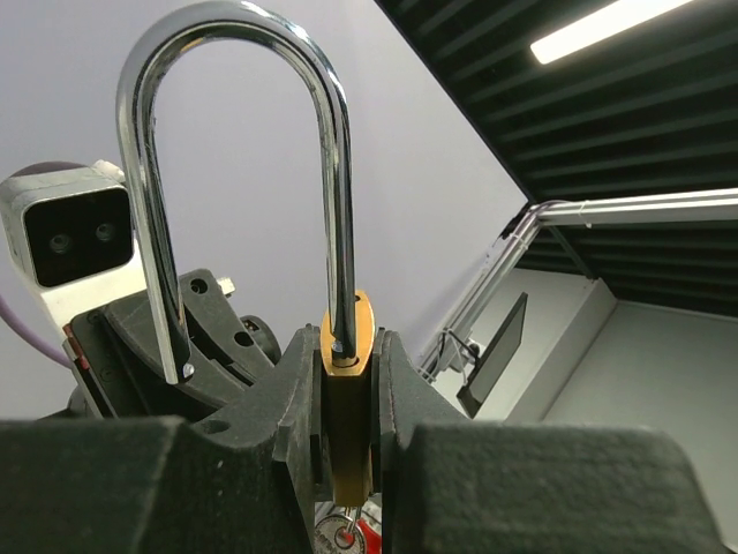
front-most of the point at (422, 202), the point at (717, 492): the point at (422, 202)
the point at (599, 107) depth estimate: 2.1 meters
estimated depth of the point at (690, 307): 2.8 meters
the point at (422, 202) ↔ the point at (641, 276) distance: 2.6 meters
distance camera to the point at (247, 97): 0.7 meters
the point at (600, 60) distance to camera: 1.9 meters
